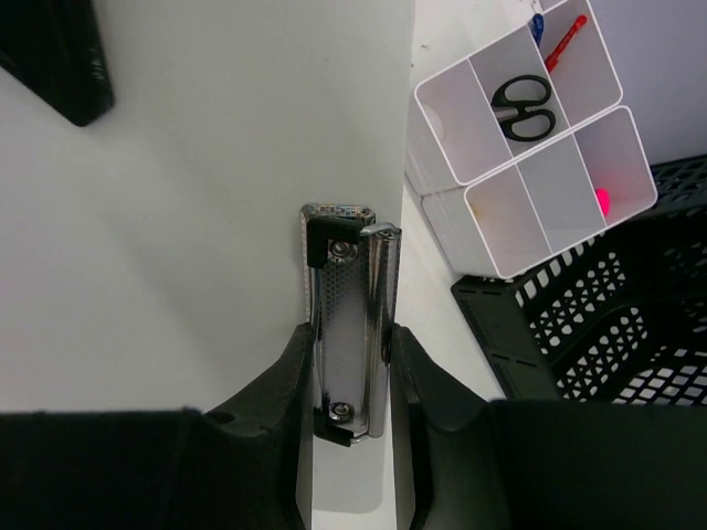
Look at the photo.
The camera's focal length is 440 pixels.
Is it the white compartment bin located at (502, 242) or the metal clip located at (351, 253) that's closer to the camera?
the metal clip

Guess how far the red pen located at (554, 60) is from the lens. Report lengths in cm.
37.7 cm

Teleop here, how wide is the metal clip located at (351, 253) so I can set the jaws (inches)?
1.0 in

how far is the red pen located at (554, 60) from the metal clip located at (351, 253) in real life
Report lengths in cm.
35.3 cm

